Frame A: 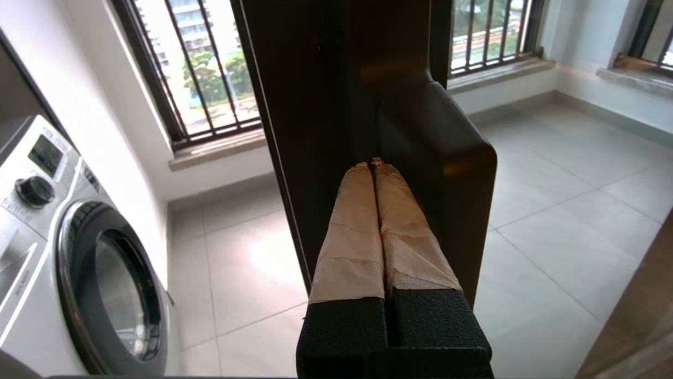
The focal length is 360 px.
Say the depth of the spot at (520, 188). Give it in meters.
1.75
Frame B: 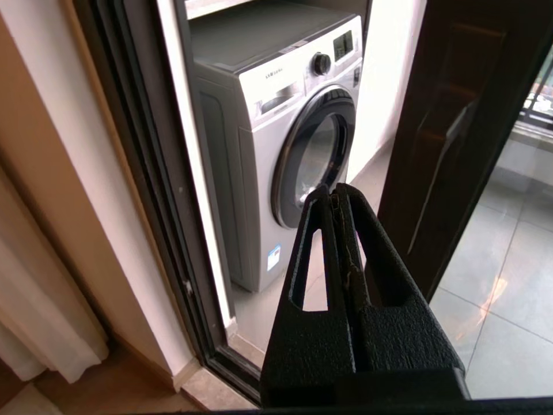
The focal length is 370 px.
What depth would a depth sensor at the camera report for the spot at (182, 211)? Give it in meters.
0.81
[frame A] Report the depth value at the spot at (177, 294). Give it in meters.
1.45
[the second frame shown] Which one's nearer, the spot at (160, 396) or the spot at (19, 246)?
spot at (19, 246)
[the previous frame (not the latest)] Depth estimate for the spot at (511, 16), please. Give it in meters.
2.08
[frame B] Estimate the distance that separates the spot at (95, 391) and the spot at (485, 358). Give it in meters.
1.27
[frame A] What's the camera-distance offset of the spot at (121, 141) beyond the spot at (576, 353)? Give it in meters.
0.36
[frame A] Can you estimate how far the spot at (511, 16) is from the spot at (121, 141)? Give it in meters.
2.18
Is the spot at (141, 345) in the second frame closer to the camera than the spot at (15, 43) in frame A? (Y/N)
N
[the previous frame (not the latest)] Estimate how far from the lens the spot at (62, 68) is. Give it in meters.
1.10
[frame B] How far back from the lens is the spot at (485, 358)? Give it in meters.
1.20
